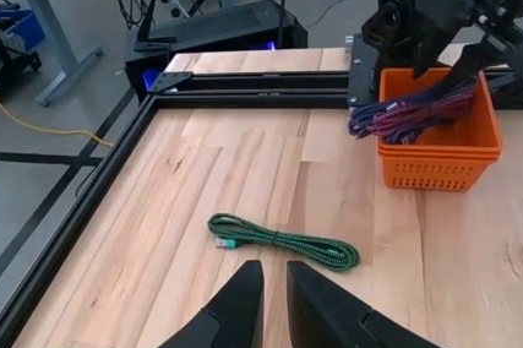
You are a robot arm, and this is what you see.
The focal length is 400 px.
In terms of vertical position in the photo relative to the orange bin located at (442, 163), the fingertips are further down.
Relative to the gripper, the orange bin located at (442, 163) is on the right.
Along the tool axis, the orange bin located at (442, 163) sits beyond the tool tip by 11.9 in.
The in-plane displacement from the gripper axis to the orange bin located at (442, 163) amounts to 7.7 in to the right and 1.4 in down.
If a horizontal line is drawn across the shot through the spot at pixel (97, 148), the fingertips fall below it.
